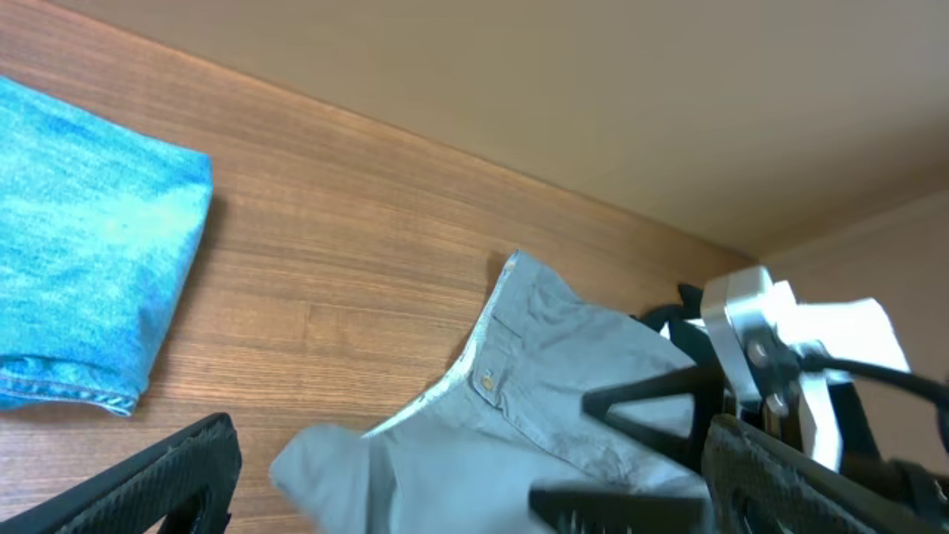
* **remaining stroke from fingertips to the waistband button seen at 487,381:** 34 centimeters
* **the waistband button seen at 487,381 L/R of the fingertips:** right
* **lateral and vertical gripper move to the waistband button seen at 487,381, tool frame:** right: 1 centimeter, then down: 27 centimeters
